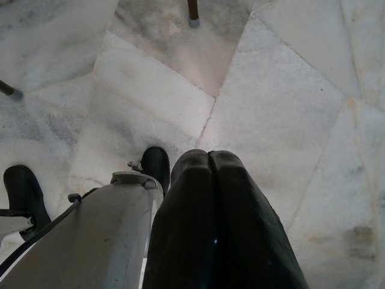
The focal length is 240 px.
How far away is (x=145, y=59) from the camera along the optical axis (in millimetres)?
609

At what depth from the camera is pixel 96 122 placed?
0.61 m

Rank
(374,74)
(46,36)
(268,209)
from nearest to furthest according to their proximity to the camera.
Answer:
(268,209) → (46,36) → (374,74)

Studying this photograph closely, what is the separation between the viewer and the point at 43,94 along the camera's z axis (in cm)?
60.0

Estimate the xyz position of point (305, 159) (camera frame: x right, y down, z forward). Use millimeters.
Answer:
(310, 47, 661)

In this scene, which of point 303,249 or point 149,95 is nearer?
point 149,95

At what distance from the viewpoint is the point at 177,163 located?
0.09 meters

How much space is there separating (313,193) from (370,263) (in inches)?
10.61

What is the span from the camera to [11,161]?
607 mm

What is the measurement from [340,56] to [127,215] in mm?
698

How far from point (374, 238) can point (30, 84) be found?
1.01m

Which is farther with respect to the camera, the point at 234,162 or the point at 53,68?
the point at 53,68

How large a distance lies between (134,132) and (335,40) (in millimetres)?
579

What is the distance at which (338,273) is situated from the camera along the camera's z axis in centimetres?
69.4

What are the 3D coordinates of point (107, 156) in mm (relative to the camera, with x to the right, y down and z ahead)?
(-212, 37, 619)

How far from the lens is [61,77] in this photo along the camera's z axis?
600 millimetres

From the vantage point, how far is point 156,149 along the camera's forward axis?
612 mm

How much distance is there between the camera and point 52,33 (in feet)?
1.94

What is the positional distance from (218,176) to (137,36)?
61.5 cm

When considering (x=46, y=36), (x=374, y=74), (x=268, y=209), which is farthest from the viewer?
(x=374, y=74)

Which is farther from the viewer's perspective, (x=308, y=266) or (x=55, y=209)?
(x=308, y=266)

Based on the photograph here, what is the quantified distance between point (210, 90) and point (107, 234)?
1.685 ft

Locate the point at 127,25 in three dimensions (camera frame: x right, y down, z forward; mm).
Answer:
(-159, -288, 601)
